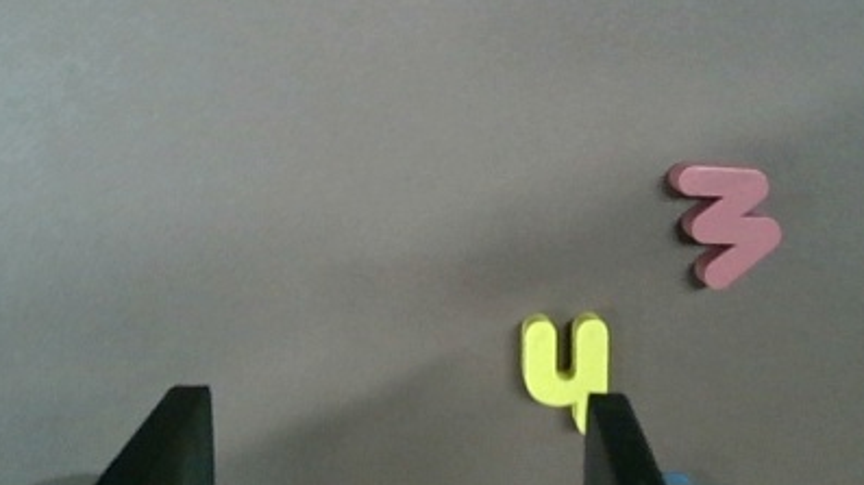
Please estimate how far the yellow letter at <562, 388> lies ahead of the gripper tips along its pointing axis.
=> 6.8 centimetres
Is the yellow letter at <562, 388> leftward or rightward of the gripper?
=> right
